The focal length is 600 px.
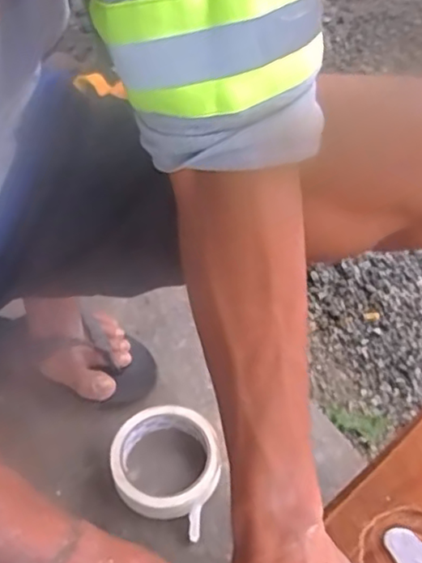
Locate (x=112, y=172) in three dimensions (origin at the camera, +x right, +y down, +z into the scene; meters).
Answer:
(-0.075, -0.083, 0.447)

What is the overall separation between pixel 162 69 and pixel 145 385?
16.62 inches

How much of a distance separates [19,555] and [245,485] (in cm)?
12.7

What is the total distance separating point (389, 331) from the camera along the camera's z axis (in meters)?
1.028

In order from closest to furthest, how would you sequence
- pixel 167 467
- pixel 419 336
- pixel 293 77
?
pixel 293 77
pixel 167 467
pixel 419 336

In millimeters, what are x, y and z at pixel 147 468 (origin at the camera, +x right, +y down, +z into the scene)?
(-59, 172, 553)

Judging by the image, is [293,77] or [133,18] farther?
[293,77]

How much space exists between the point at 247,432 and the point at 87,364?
313mm

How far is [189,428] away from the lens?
1.900 ft

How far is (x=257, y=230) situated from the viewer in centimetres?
28.5

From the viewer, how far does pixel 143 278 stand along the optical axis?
18.47 inches

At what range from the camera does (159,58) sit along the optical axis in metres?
0.236

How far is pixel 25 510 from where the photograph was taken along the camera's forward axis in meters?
0.319

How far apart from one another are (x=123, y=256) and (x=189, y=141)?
0.679ft

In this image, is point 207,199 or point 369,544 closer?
point 207,199

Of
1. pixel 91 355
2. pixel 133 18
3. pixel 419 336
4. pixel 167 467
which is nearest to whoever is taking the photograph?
pixel 133 18

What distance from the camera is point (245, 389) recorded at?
1.081 ft

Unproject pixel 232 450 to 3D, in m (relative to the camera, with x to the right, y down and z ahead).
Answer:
(0.012, 0.097, 0.348)

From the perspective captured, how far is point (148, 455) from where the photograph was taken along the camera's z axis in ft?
1.862

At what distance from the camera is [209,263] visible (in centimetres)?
30.7

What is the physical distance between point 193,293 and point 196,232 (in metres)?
0.040

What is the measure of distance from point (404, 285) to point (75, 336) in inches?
25.98

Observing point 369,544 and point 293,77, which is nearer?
point 293,77
